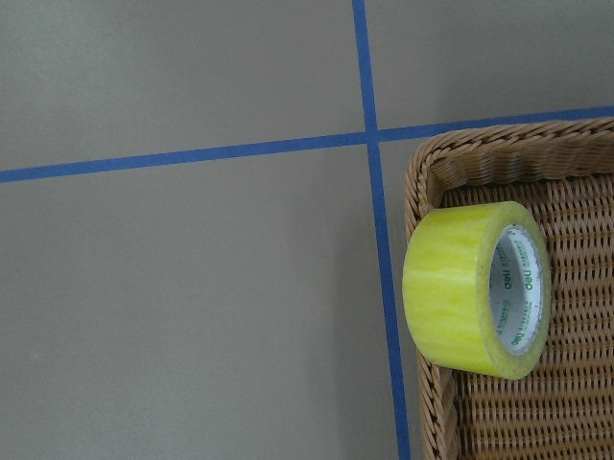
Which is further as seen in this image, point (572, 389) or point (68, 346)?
point (68, 346)

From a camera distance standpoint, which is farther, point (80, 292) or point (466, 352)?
point (80, 292)

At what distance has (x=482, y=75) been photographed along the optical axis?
370 mm

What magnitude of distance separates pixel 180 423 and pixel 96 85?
0.974 ft

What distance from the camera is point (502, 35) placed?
37.0 centimetres

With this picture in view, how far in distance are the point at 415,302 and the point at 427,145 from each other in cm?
10.9

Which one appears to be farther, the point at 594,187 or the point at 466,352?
the point at 594,187

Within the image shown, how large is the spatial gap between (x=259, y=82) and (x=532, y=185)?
0.781 feet

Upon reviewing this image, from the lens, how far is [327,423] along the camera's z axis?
36.8 centimetres

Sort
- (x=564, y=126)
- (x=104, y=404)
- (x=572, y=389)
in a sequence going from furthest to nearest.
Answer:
(x=104, y=404) > (x=572, y=389) > (x=564, y=126)

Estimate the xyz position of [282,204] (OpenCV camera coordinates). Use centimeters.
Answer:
(-2.1, -2.3, 37.5)

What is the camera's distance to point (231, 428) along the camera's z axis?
14.63 inches

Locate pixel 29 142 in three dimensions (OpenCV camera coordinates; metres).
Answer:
(-0.241, -0.078, 0.385)

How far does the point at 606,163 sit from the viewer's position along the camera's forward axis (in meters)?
0.336

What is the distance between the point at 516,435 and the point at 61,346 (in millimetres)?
380

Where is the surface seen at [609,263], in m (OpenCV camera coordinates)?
(0.237, 0.024, 0.347)

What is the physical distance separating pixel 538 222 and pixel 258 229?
225mm

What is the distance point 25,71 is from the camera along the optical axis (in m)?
0.385

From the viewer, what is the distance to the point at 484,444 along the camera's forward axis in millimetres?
345

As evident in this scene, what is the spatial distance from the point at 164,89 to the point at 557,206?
0.337m

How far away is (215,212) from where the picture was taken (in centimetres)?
37.7

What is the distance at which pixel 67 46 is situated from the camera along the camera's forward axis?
384mm

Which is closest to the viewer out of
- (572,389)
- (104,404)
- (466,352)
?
(466,352)
